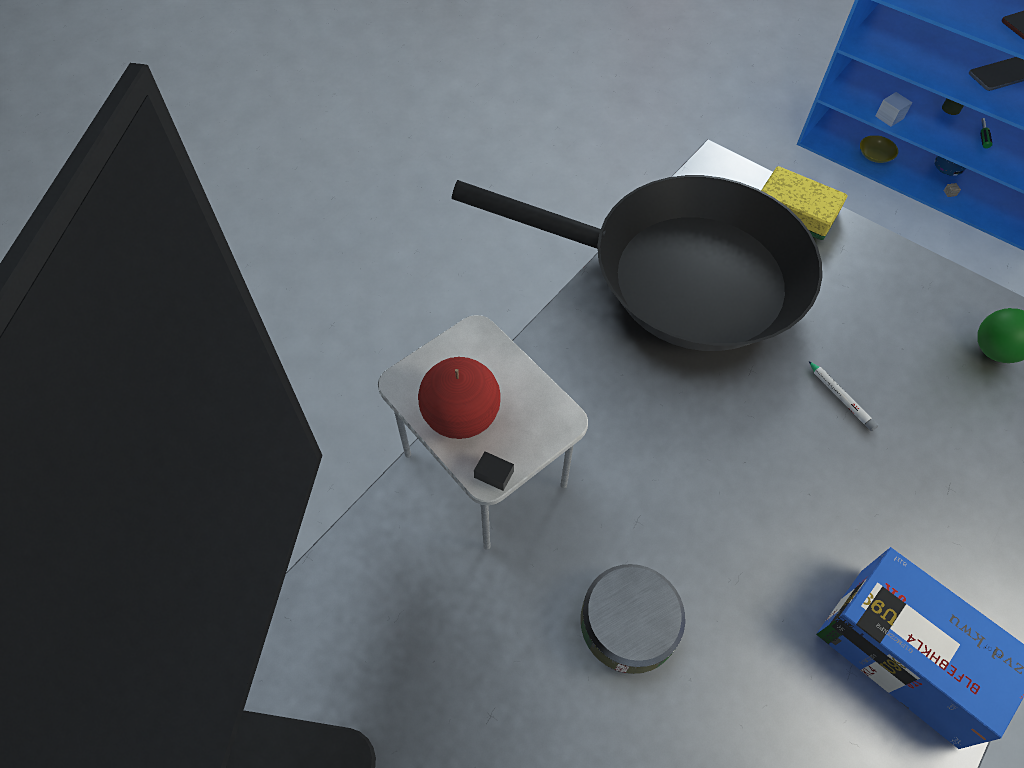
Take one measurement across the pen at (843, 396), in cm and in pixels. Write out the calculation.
Actual size ≈ 9.2 cm
Endpoints: (809, 361), (875, 428)
Size in pixels = √((875 - 809)² + (428 - 361)²) = 94 px
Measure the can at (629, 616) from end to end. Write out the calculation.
Actual size ≈ 8.4 cm
Endpoints: (594, 580), (669, 656)
Size in pixels = √((669 - 594)² + (656 - 580)²) = 107 px
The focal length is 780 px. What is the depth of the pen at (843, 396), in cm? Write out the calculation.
Distance = focal length · actual size / size in pixels = 780 · 9.2 / 94 = 76.3 cm
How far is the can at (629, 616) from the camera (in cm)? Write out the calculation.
Distance = focal length · actual size / size in pixels = 780 · 8.4 / 107 = 61.2 cm
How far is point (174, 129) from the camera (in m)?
0.35
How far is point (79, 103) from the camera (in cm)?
206.9
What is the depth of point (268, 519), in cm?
53.3
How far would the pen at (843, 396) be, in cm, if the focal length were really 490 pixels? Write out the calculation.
Distance = focal length · actual size / size in pixels = 490 · 9.2 / 94 = 48.0 cm
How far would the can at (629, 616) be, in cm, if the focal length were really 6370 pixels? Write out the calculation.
Distance = focal length · actual size / size in pixels = 6370 · 8.4 / 107 = 500.1 cm
